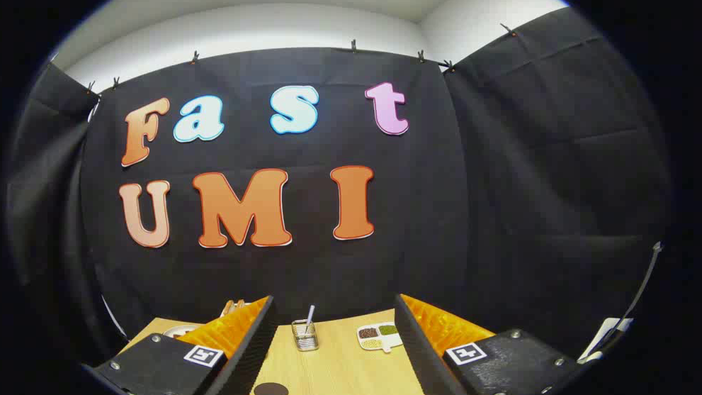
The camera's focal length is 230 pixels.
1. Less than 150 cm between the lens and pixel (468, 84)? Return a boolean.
true
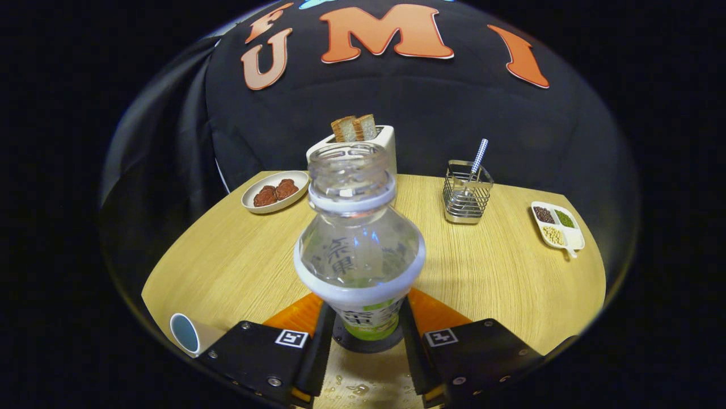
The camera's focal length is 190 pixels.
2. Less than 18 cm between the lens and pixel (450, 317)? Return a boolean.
true
